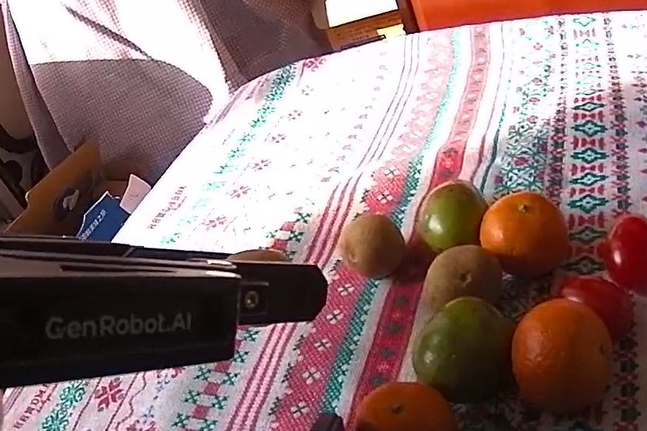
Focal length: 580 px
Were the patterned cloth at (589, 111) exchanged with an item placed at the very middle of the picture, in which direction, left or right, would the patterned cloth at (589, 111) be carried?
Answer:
left
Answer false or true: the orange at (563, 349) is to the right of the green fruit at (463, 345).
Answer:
true
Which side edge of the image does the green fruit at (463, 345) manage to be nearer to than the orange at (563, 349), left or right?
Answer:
left
